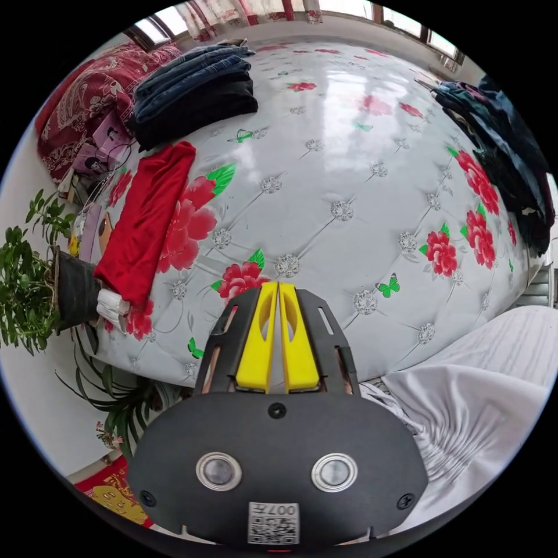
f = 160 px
Which one is more distant from the lens: the spot at (249, 368) or the spot at (235, 151)? Use a full sentence. Answer: Looking at the spot at (249, 368) and the spot at (235, 151), the one further back is the spot at (235, 151).
Compute the depth of the spot at (206, 244) in camera coordinates. Use a full sentence. Answer: The spot at (206, 244) has a depth from the camera of 0.244 m.
Length of the straight line joining the spot at (235, 151) and the spot at (221, 294)? Use a full sentence. Answer: The vector from the spot at (235, 151) to the spot at (221, 294) has a length of 0.272 m.
